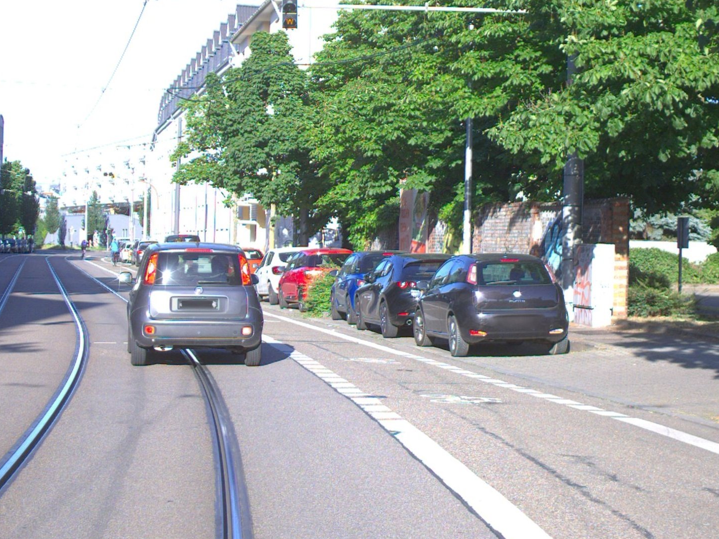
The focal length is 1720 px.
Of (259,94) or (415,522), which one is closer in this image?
(415,522)

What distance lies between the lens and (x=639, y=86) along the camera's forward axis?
27232 millimetres

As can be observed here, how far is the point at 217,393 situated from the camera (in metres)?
17.6

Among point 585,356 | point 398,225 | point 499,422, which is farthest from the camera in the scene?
point 398,225

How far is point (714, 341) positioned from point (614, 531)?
17.0 meters

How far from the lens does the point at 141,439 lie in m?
13.3

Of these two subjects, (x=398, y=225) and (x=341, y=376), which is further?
(x=398, y=225)

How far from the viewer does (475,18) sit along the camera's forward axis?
34.1m

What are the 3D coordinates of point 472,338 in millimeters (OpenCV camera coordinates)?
(1607, 976, 24581)

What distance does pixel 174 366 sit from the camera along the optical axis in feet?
68.5

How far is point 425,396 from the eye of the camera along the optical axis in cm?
1728

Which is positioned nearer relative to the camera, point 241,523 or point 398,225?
point 241,523

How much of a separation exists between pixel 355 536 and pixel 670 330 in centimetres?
1947

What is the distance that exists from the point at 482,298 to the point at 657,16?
5.06 metres

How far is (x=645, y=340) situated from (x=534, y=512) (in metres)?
16.9

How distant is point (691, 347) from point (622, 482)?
13764mm

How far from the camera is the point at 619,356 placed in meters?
23.6

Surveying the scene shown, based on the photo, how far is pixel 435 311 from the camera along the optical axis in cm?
2739

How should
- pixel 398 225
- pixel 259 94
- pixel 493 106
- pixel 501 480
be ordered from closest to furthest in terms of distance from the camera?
pixel 501 480
pixel 493 106
pixel 398 225
pixel 259 94

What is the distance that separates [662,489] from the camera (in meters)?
10.8

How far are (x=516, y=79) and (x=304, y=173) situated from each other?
696 inches

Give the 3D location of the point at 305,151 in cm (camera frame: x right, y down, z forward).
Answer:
(-164, -356, 5196)

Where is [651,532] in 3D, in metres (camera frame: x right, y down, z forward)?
(1.53, 1.37, 9.05)
